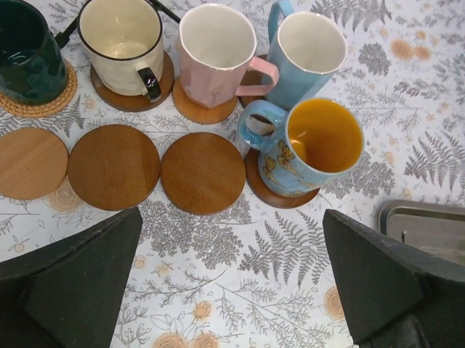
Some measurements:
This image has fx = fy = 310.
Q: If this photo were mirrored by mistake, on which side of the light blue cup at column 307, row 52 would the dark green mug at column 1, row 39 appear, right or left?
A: right
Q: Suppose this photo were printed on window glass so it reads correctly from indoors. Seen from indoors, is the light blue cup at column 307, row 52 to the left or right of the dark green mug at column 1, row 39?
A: right
